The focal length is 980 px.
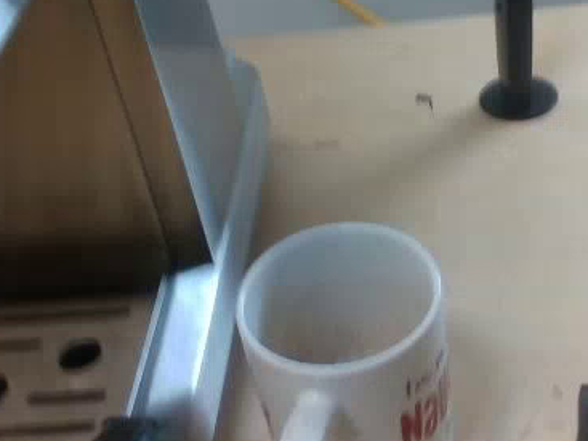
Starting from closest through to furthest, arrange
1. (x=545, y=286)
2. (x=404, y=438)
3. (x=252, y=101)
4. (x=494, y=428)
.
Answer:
(x=404, y=438)
(x=494, y=428)
(x=545, y=286)
(x=252, y=101)

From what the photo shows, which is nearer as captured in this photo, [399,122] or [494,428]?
[494,428]

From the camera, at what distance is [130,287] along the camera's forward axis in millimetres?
455

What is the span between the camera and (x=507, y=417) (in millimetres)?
434

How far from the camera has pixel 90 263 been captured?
0.470 m

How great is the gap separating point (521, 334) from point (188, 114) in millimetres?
191

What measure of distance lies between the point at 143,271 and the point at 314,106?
0.752ft

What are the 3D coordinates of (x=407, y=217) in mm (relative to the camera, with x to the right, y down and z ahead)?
(64, -2, 551)

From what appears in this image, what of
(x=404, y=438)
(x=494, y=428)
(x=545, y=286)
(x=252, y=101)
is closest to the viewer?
(x=404, y=438)

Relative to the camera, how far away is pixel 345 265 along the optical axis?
41.7cm

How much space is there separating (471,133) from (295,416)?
30.1 cm

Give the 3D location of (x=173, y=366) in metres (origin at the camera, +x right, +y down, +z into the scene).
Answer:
(-0.051, 0.062, 0.418)

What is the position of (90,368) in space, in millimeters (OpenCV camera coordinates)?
(-86, 63, 419)

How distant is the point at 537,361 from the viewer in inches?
17.95

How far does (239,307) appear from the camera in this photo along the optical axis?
14.87 inches

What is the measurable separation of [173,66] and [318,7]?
737 millimetres

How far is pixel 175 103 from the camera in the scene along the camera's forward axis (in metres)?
0.432

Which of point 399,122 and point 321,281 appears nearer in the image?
point 321,281

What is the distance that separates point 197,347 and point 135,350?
0.026 meters

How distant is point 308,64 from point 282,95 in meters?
0.039

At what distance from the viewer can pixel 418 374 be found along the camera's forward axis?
14.34 inches

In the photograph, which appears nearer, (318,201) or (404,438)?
(404,438)

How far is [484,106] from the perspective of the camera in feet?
2.037
